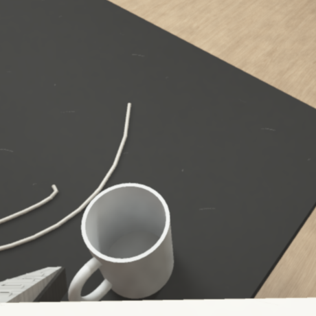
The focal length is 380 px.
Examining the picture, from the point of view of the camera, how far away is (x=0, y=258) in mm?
432

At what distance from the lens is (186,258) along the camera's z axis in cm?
41.3

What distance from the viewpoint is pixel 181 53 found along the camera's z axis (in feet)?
2.011

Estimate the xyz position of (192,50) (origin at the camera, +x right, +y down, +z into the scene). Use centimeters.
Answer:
(5.6, -17.3, 61.6)

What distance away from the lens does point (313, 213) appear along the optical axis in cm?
112.4

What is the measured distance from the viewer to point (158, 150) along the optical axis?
1.647 feet

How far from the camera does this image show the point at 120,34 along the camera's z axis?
650mm

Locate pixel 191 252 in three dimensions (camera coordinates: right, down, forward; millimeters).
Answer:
(37, 103, 417)

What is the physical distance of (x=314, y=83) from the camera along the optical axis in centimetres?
145.2

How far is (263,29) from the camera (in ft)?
5.472

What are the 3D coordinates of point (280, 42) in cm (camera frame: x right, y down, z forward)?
(53.1, -50.0, 160.6)

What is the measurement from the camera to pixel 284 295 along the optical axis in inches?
39.02
